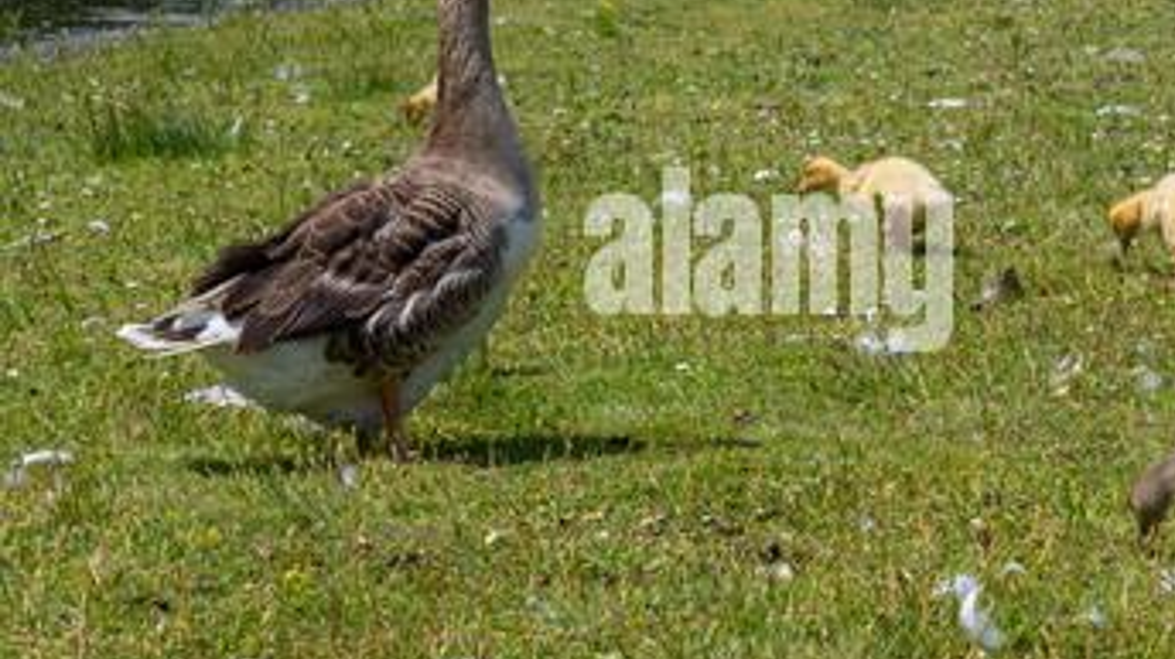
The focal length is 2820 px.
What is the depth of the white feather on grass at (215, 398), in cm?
1272.7
